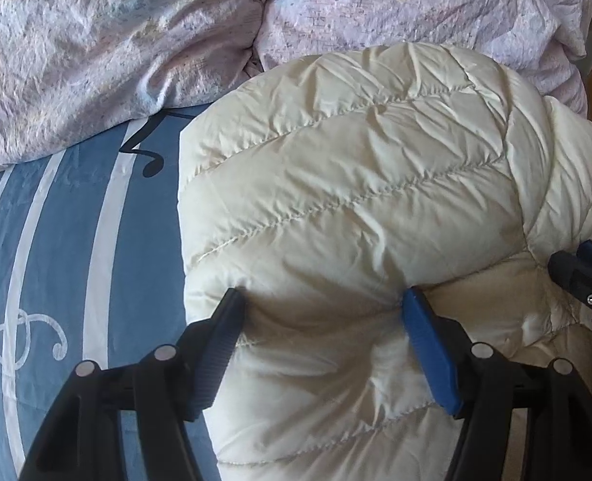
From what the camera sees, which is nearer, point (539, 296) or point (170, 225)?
point (539, 296)

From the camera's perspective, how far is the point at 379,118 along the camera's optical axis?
117 millimetres

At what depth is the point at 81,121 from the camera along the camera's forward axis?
0.27 m

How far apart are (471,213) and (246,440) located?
12.9 cm

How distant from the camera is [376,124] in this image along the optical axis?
0.12m

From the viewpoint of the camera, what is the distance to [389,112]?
0.385 ft

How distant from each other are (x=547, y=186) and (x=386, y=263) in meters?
0.10

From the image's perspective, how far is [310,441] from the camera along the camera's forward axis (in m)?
0.10

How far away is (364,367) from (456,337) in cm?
4.4

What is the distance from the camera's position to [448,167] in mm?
109

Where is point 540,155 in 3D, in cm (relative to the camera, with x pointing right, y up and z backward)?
(12.0, 4.0, -10.7)

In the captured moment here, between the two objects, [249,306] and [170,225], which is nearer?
[249,306]

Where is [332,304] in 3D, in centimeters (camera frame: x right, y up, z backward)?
(1.3, -2.4, -11.0)

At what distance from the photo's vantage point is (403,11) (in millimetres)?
232

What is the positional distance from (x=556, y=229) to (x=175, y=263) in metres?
0.26

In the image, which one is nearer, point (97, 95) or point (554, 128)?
point (554, 128)

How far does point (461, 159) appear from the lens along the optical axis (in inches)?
4.30
